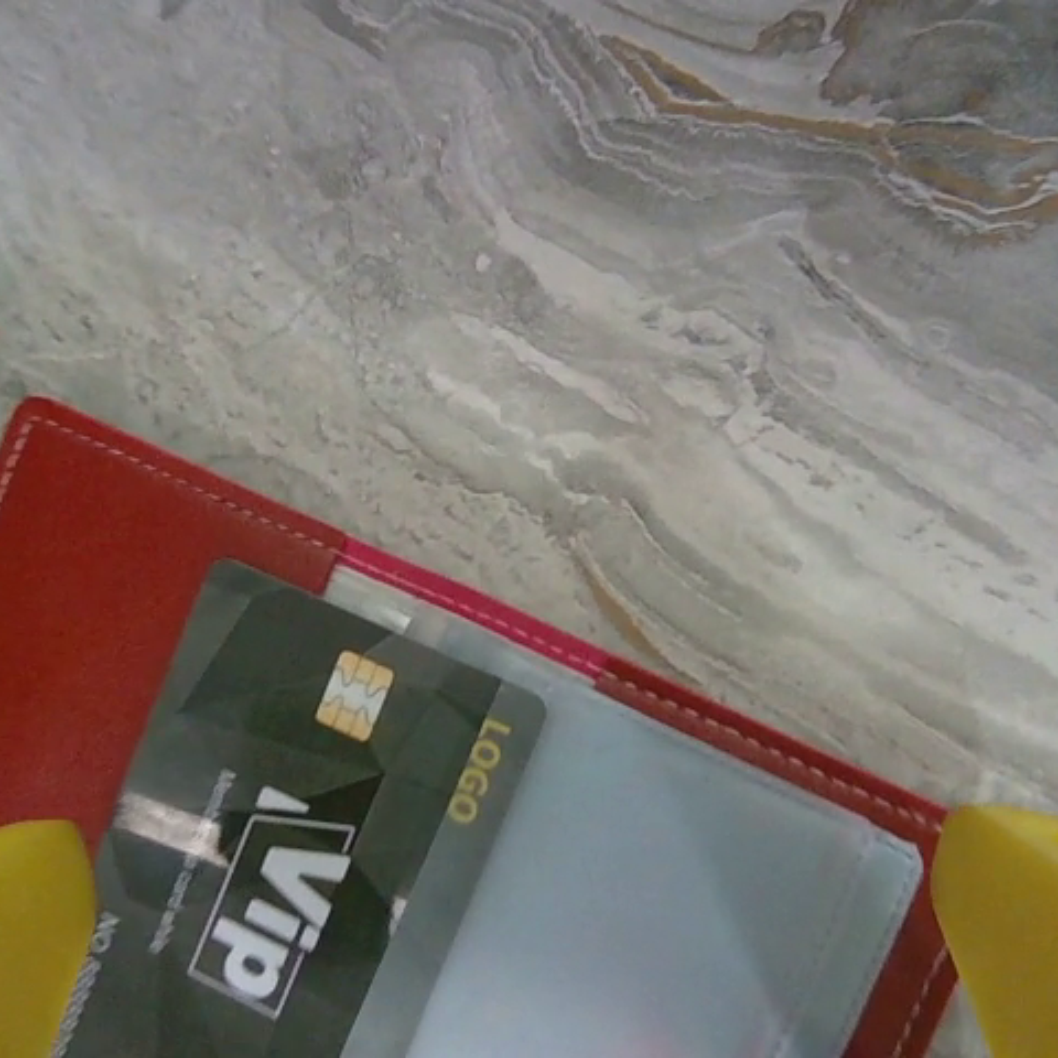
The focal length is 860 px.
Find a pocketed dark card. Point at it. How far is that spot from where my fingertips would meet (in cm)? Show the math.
Where the fingertips would meet: at (513, 856), depth ≈ 9.3 cm
Pocketed dark card: at (327, 770), depth ≈ 12.3 cm
Forward = object depth - fingertip depth = 12.3 - 9.3 = 3.0 cm
Right of the fingertips ≈ -2.6 cm
Down from the fingertips ≈ -0.1 cm
Total distance = √(forward² + right² + down²) = √(3.0² + (-2.6)² + (-0.1)²) = 4.0 cm
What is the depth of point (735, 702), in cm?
12.4
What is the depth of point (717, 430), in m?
0.126
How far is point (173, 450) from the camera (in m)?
0.142
